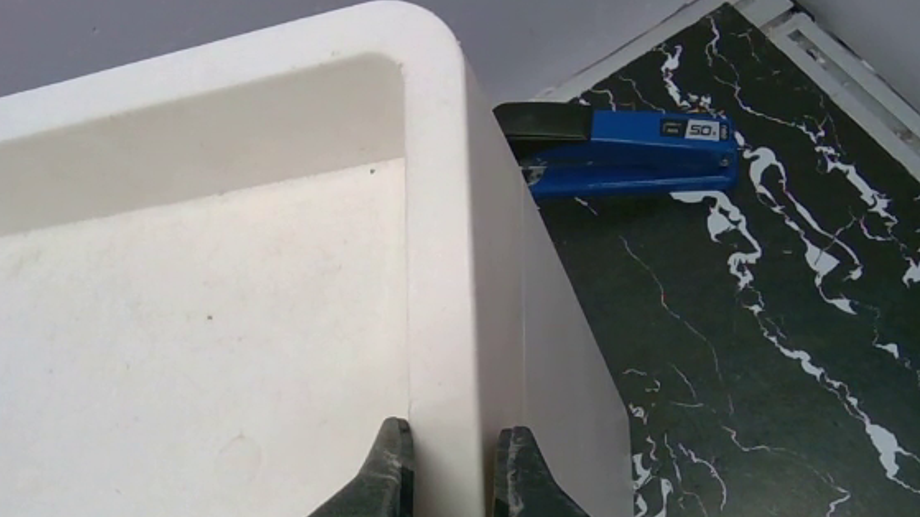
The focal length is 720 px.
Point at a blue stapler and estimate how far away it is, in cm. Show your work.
Pixel: (591, 152)
Edge pixels: (616, 111), (616, 195)
Size in pixels = 195 - 111 = 84 px
True size: about 4.9 cm
Distance from the camera = focal length * true size / size in pixels = 720 * 4.9 / 84 = 42.0 cm
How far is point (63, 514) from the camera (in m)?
0.186
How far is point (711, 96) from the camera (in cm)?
46.1
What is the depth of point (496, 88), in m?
0.492
